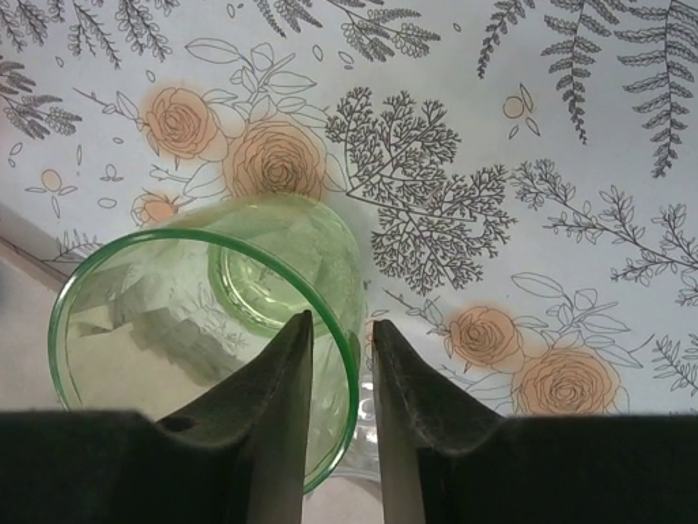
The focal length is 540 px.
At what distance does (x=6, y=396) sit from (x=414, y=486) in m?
0.269

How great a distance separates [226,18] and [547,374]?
18.6cm

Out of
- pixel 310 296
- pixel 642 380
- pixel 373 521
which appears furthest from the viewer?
pixel 373 521

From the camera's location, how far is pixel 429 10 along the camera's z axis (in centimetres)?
18.0

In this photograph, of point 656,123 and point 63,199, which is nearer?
point 656,123

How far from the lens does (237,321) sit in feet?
0.720

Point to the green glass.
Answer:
(157, 330)

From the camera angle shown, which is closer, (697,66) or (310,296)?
(310,296)

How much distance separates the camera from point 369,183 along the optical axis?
204mm

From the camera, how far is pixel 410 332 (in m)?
0.222

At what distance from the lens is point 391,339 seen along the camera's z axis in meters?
0.123

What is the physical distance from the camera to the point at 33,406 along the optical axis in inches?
10.40

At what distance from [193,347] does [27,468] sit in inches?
6.44

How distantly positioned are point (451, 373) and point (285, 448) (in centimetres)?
14.3

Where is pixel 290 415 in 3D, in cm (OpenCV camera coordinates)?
(-1.1, 2.9, 10.3)

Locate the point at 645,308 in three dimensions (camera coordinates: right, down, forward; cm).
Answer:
(11.3, 1.8, 20.4)

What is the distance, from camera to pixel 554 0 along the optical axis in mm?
174

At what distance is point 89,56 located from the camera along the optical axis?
0.668ft
